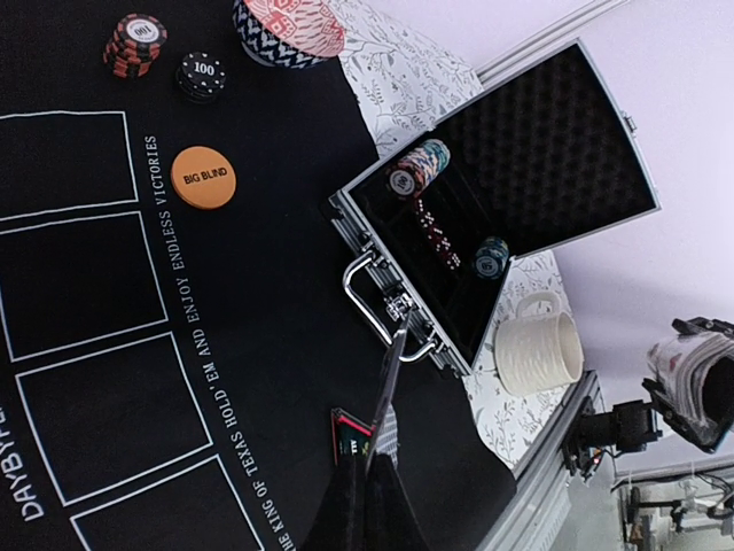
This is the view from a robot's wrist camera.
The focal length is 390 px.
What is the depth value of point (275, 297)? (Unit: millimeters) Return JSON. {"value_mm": 264}
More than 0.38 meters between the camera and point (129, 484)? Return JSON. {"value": false}
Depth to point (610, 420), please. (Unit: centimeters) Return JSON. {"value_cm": 53.9}
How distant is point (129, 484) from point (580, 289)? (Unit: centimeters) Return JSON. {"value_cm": 84.8}
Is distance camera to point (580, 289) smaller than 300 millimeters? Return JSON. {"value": false}
